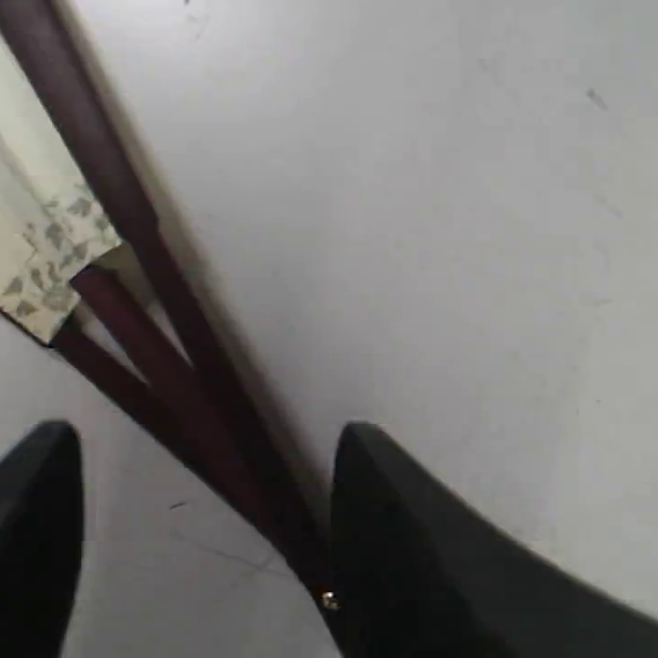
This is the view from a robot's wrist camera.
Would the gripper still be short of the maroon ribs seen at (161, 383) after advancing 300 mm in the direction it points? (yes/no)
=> No
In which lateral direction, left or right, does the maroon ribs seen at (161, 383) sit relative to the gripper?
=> Easy: left.
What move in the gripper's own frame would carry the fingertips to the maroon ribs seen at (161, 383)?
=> Move the gripper 13 mm to the left, 42 mm down and 119 mm forward.
